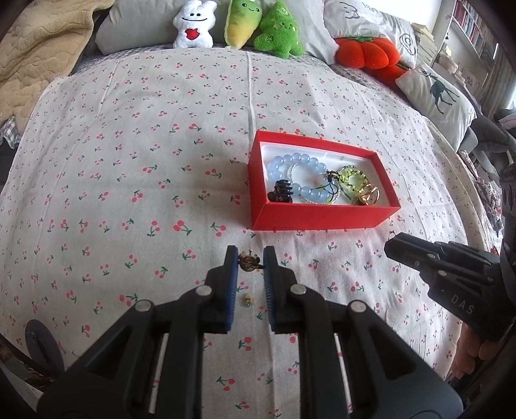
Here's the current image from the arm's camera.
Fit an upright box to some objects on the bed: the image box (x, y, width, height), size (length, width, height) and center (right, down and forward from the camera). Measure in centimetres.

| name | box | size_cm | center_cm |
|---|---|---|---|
| red box | [248, 131, 153, 100] | [18.4, 9.9, 4.3] | [8.2, -2.8, 22.1] |

